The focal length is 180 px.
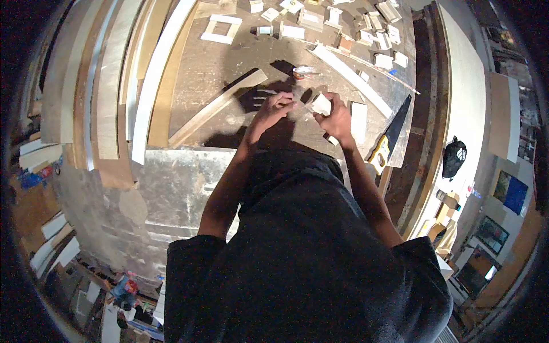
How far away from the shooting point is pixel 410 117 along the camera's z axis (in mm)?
617

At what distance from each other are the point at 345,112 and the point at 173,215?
153.3 cm

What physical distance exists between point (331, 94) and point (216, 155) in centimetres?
103.8

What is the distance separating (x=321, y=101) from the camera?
0.457 meters

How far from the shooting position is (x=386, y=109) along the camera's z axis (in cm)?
59.1

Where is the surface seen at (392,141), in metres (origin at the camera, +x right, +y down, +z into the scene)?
(0.496, -0.128, 0.641)

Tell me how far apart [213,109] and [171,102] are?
160 millimetres

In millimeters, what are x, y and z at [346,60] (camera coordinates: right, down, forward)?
(249, -402, 518)

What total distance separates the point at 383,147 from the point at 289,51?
20.12 inches

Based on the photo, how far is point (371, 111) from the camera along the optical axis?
601 millimetres

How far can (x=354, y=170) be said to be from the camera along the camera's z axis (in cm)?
41.2

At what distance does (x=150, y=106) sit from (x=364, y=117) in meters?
0.755

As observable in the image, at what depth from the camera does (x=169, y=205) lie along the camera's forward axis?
1312 mm

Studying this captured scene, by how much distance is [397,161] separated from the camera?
0.677m

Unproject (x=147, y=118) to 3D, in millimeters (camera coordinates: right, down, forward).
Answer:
(-431, -171, 445)

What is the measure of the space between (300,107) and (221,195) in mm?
387

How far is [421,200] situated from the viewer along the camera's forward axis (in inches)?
36.32

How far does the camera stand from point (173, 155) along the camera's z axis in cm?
115.2
